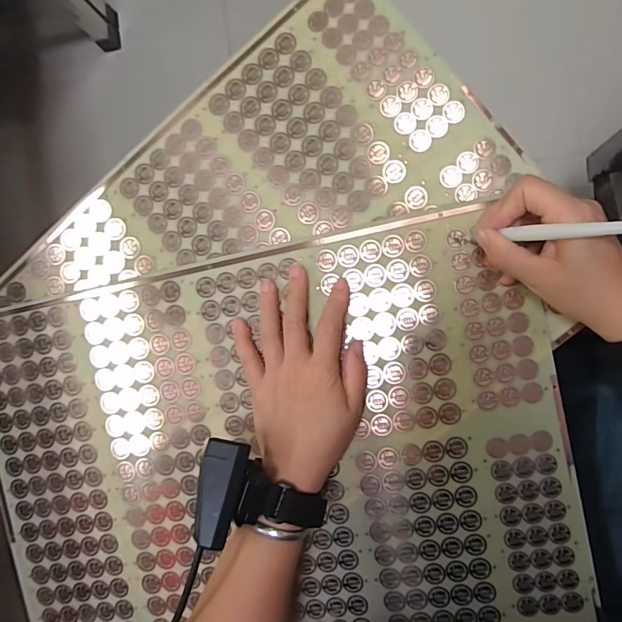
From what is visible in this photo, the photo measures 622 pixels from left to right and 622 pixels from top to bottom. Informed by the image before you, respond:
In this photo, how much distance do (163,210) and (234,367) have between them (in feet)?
0.50

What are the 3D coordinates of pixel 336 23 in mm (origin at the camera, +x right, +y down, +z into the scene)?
(23, -240, 364)

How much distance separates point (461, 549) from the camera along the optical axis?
32.5 centimetres

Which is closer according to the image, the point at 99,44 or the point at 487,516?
the point at 487,516

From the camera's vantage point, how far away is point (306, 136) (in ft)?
1.20

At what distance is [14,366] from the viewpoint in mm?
419

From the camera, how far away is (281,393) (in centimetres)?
33.4

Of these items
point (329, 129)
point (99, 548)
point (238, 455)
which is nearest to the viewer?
point (238, 455)

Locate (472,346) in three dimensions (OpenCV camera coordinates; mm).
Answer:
(131, 29, 327)

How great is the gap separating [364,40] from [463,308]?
23.7cm

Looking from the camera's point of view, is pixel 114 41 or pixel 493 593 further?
pixel 114 41

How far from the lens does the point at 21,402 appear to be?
41.7cm

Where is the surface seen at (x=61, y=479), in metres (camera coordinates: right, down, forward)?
(-0.230, 0.158, 0.407)

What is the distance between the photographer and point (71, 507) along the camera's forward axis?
404 mm

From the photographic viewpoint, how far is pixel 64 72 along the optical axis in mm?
949

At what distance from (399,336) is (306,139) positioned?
183mm

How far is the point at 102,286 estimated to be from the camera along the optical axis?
1.307ft

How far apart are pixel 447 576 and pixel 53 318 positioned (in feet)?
1.37

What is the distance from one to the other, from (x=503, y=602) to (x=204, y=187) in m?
0.43

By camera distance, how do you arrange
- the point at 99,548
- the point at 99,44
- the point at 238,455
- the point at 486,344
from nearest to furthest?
1. the point at 238,455
2. the point at 486,344
3. the point at 99,548
4. the point at 99,44

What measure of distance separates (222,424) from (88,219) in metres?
0.22

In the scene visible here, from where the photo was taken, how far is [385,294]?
0.34 meters
